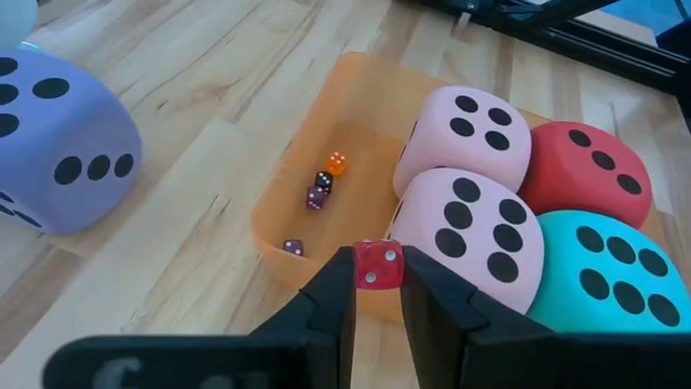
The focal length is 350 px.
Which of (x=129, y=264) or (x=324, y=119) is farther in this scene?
(x=324, y=119)

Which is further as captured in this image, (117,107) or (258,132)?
(258,132)

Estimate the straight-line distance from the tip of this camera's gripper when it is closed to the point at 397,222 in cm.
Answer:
9.6

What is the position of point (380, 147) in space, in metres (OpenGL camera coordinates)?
(0.030, 0.046, -0.321)

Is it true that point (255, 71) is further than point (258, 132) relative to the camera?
Yes

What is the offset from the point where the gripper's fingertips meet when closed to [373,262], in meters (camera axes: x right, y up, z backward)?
(-0.003, 0.001, 0.009)

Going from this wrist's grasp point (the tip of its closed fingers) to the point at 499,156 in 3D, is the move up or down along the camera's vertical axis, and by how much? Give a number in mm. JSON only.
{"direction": "up", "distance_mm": 46}

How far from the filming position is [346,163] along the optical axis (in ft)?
0.95

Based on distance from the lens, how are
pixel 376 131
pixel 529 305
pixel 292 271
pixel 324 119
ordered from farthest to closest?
pixel 376 131 → pixel 324 119 → pixel 292 271 → pixel 529 305

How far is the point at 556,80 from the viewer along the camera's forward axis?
441 millimetres

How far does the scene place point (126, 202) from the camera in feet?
0.82

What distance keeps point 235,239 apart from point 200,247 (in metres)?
0.02

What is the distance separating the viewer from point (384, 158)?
12.38 inches

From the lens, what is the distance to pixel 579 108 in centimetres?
41.5

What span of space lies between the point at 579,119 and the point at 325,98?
313mm

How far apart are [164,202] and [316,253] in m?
0.12

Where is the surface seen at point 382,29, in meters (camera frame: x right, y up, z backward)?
(0.043, 0.208, -0.432)

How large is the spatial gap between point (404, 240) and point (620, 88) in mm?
460

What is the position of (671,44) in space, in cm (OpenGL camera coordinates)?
(47.9, 22.7, -51.5)

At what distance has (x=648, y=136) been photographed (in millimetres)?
410

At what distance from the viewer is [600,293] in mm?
182

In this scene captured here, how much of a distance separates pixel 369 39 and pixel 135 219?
0.32m

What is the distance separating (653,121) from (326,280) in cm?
53.2

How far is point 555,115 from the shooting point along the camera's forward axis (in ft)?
1.31

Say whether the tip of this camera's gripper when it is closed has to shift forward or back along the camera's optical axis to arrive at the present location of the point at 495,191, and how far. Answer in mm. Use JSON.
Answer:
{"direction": "forward", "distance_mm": 97}

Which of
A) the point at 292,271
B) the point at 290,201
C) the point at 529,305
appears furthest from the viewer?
the point at 290,201

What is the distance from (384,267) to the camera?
0.330 feet
